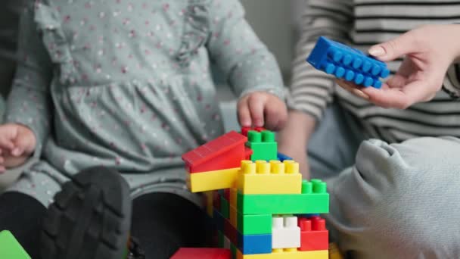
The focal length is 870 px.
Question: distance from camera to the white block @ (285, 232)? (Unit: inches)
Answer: 34.5 inches

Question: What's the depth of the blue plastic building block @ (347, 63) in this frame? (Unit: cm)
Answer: 90.9 centimeters

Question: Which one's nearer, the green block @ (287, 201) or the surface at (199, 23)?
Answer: The green block @ (287, 201)

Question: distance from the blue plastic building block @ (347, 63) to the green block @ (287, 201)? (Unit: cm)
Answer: 15.9 centimeters

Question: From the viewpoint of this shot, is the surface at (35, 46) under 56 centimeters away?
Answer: Nope

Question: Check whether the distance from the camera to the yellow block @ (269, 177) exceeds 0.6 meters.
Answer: Yep

